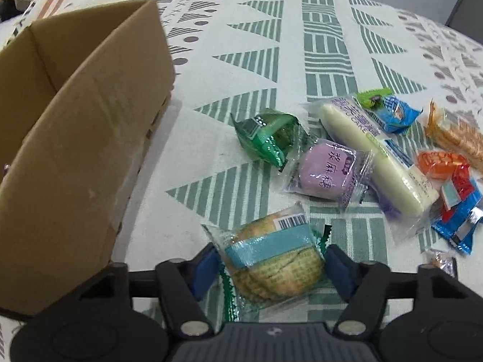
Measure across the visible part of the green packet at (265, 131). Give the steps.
True size ≈ 3.7 cm
Edge pixels: (253, 155), (277, 110)
Size in pixels = √((277 − 253)² + (155 − 110)²) = 51 px
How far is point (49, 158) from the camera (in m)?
0.079
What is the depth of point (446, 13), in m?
1.035
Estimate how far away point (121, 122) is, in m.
0.131
